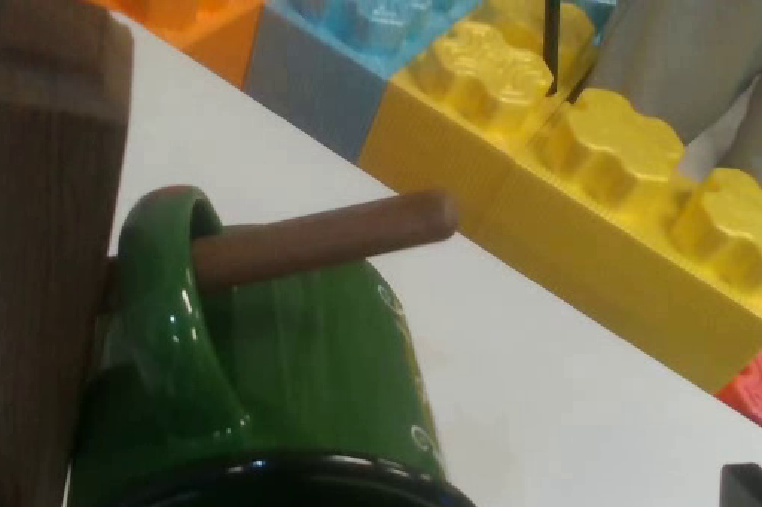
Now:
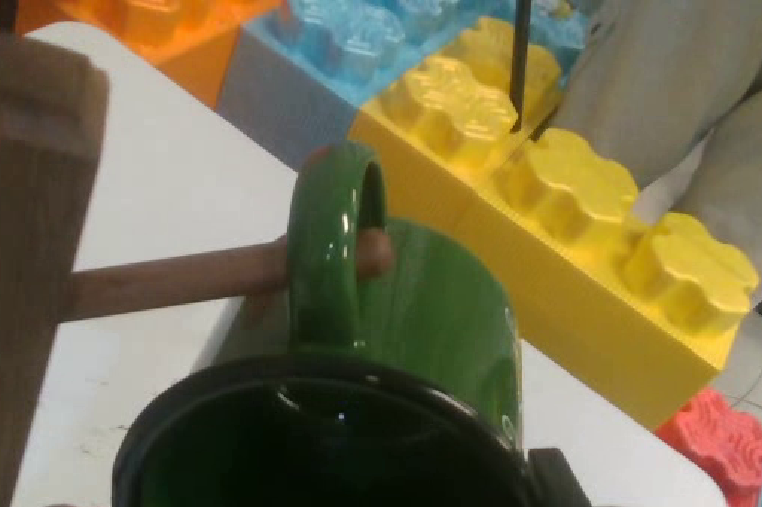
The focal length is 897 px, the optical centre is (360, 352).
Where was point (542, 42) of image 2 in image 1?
[573, 0]
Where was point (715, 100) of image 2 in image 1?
[759, 48]
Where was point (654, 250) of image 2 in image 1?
[704, 208]
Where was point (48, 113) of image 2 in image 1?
[67, 72]
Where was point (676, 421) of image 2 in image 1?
[735, 385]
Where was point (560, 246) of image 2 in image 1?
[605, 210]
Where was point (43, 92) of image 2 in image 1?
[60, 48]
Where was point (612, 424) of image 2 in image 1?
[673, 391]
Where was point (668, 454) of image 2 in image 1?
[734, 419]
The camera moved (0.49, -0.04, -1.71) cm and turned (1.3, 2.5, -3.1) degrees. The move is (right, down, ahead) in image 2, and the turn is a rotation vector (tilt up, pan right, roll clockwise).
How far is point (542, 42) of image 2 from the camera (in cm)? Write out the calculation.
Same point in image 1: (573, 0)
Lens distortion: small
Without the rotation = (573, 0) rotated by (-1.3, -2.5, 3.1) degrees = (548, 37)
Disparity in x = 548 - 542 = 6 px, too small to triangulate
Depth ≈ 115.8 cm
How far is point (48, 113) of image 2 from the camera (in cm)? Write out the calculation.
Same point in image 1: (67, 72)
Lens distortion: small
Without the rotation = (67, 72) rotated by (-1.3, -2.5, 3.1) degrees = (41, 74)
Disparity in y = 74 - 113 = -39 px
Pixels from centre = 74 - 352 = -278 px
Depth = (focal length × move down - pixels from centre × move ahead) / disparity = (897 × (-0.04) - (-278) × (-1.71)) / (-39) = (-35.88 - 475.38) / (-39) = -511.26 / (-39) = 13.1 cm
